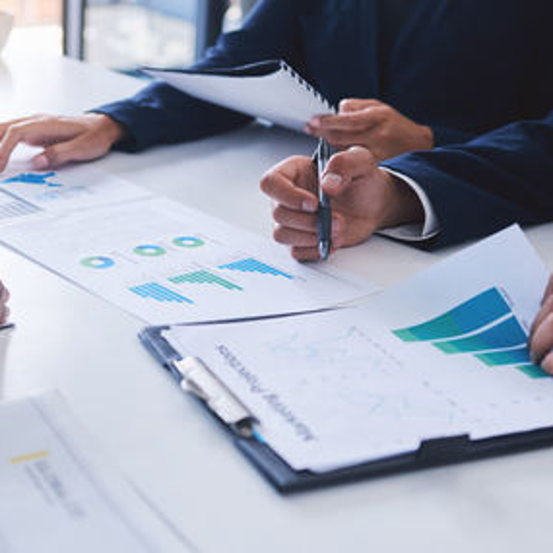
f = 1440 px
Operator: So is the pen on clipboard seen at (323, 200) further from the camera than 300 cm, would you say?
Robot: No
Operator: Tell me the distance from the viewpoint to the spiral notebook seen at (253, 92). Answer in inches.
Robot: ~59.0 in
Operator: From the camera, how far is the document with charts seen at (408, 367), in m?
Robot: ~1.054 m
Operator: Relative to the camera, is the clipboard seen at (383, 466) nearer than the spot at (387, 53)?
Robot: Yes
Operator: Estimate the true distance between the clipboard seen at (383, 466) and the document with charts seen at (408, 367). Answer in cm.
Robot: ~12.4 cm
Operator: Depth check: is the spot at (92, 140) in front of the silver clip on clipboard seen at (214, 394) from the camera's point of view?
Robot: No
